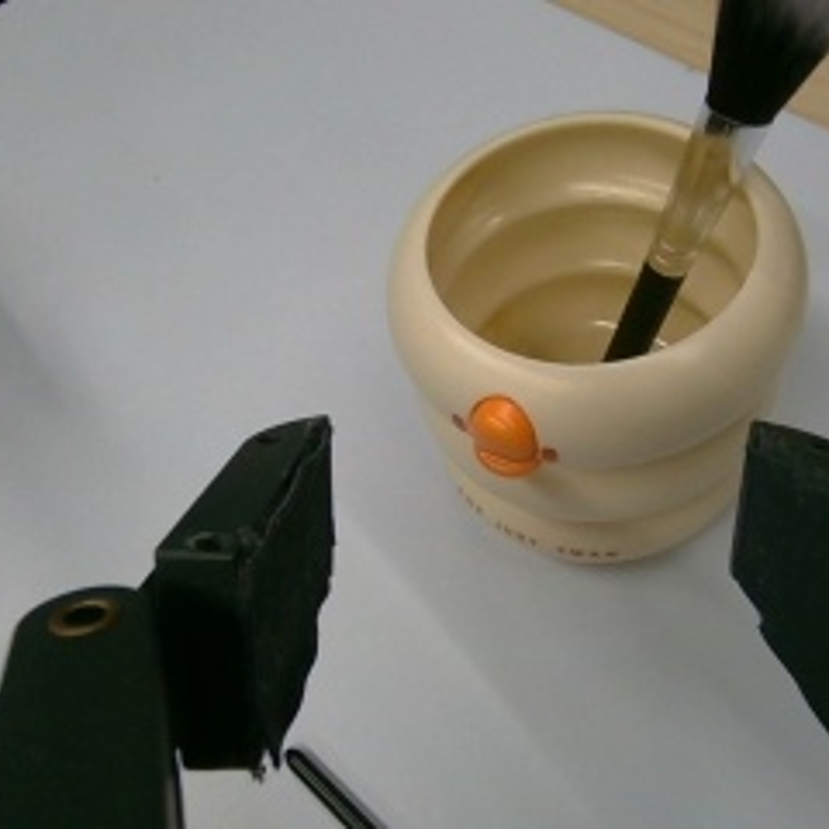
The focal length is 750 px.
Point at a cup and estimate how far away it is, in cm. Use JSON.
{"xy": [592, 447], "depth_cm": 16.4}
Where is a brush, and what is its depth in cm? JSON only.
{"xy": [775, 39], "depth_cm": 14.3}
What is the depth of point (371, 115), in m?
0.370
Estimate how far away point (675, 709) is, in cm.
21.4
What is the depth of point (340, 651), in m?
0.241
